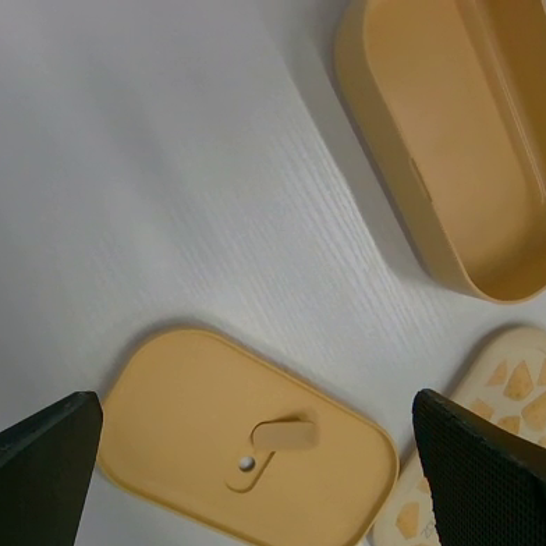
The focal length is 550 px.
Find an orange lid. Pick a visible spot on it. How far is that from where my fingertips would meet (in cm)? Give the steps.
Where the fingertips would meet: at (251, 405), depth ≈ 14.9 cm
Orange lid: at (215, 435), depth ≈ 31.1 cm
Forward = object depth − fingertip depth = 31.1 − 14.9 = 16.2 cm
Right of the fingertips ≈ -2.0 cm
Down from the fingertips ≈ 3.8 cm
Total distance = √(forward² + right² + down²) = √(16.2² + (-2.0)² + 3.8²) = 16.8 cm
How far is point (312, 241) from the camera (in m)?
0.307
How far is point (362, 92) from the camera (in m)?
0.272
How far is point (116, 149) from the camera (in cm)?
26.9
